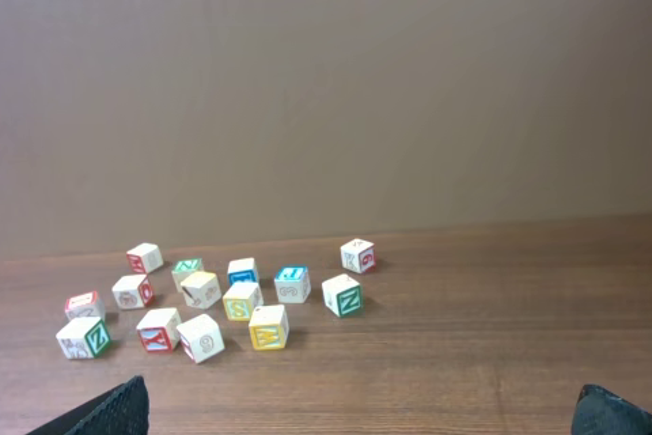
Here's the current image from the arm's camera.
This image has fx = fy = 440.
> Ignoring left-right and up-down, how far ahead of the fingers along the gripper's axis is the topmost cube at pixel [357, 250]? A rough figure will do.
Roughly 16 inches.
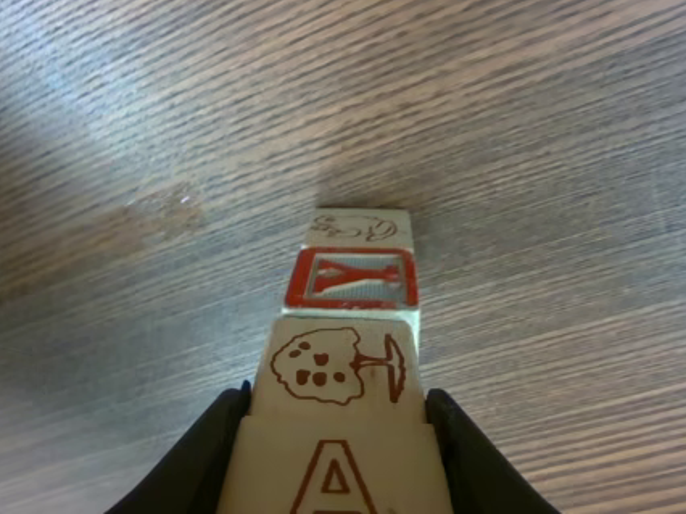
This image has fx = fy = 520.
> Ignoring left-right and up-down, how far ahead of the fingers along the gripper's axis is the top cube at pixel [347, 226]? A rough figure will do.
Roughly 3 inches.
